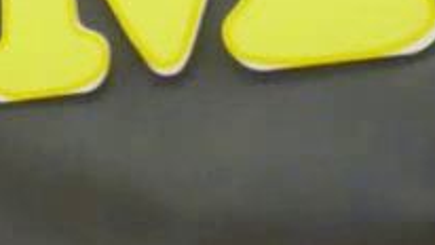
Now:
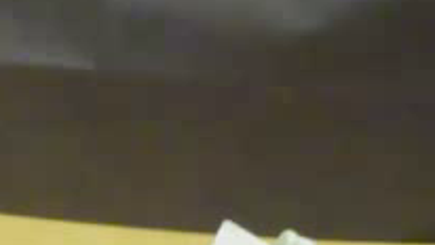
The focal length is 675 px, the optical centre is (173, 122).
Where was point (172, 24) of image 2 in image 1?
[269, 226]
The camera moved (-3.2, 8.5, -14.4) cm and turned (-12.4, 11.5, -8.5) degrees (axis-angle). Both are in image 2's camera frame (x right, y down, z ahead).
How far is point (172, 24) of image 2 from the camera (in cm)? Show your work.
Match in image 1: (269, 226)
Lens distortion: too large to triangulate
Estimated depth ≈ 61.8 cm
